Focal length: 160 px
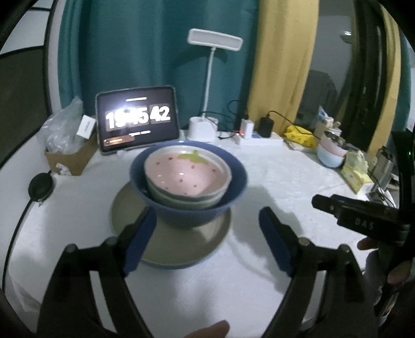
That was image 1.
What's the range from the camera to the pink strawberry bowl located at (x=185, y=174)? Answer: Estimated at 27.4 centimeters.
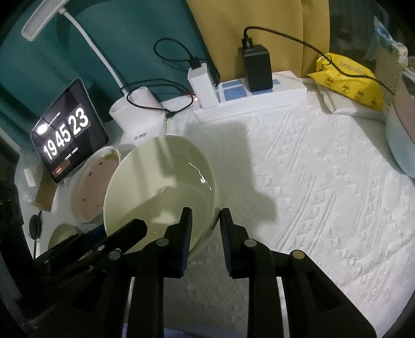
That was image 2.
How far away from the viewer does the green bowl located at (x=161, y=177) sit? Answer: That's 18.3 centimeters.
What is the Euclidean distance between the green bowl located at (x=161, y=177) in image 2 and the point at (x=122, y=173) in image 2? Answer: It's about 4.6 centimeters.
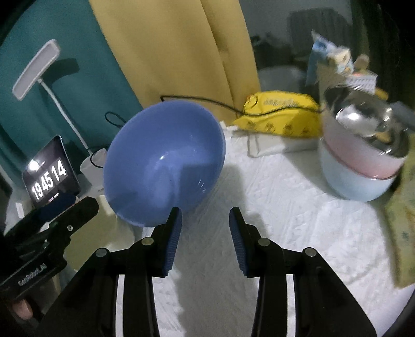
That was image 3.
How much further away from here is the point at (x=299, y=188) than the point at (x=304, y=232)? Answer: Around 3.9 centimeters, I think.
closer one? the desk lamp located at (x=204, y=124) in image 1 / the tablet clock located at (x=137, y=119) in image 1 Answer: It looks like the tablet clock is nearer.
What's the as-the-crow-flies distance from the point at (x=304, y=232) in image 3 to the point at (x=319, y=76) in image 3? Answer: Roughly 26.6 centimeters in a straight line.
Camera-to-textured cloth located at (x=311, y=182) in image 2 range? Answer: That's 14.9 centimeters.
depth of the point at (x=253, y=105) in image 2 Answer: Around 22.0 centimeters.
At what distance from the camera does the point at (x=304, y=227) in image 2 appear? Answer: The camera is 13.0 centimeters from the point at (x=304, y=227) in image 2.
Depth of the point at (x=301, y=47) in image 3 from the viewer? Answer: The depth is 36.0 centimeters.
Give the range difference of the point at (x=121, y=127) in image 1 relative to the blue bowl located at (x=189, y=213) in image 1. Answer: 22.7 centimeters farther.
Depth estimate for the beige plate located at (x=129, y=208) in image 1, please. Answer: Approximately 24.4 centimeters.
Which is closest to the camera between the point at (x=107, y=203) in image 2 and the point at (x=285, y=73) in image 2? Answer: That would be the point at (x=107, y=203) in image 2.
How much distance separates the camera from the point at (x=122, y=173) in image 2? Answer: Approximately 15.8 centimeters.
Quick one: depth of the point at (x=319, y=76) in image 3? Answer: Close to 19.9 centimeters.
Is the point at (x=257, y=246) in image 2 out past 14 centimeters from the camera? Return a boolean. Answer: False
